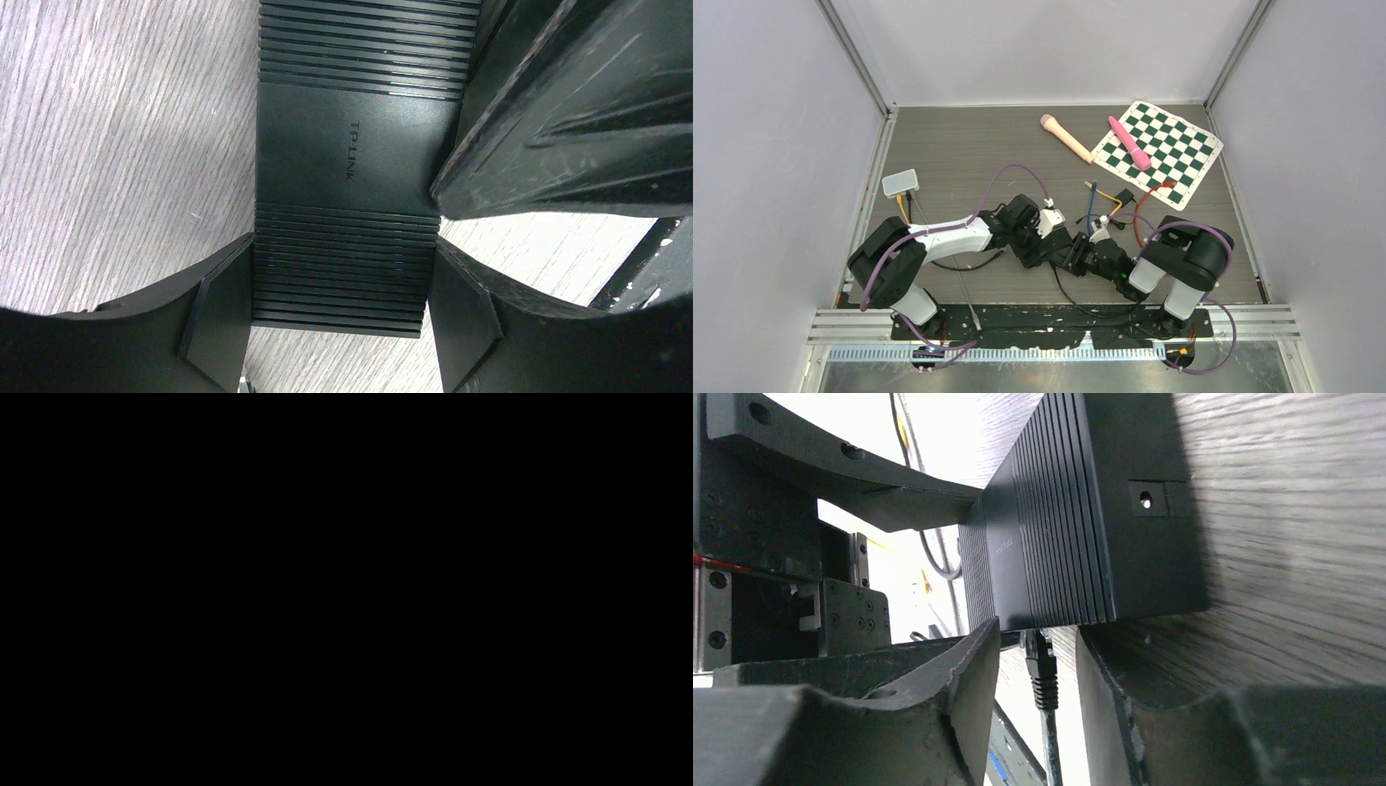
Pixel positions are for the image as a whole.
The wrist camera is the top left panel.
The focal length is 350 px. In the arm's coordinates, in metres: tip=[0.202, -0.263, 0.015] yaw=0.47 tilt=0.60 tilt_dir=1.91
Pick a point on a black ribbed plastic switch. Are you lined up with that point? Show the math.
Black ribbed plastic switch: pixel (347, 164)
Going straight down, the gripper lands at: (339, 240)
Error right in the image ~ 0.001 m
Error up in the image ~ 0.038 m
Image right, in the arm's axes = (cos(yaw), sin(yaw)) = (cos(0.47), sin(0.47)) = (0.892, 0.453)
Image up, in the arm's axes = (-sin(yaw), cos(yaw)) = (-0.453, 0.892)
Move = error right * image right + error up * image up = 0.001 * (0.892, 0.453) + 0.038 * (-0.453, 0.892) = (-0.016, 0.034) m
Goal = tip + move = (0.202, -0.263) + (-0.016, 0.034) = (0.186, -0.229) m
Length of the move = sqrt((-0.016)**2 + 0.034**2) = 0.038 m
Lined up (within 0.02 m)? 0.038 >= 0.02, so no
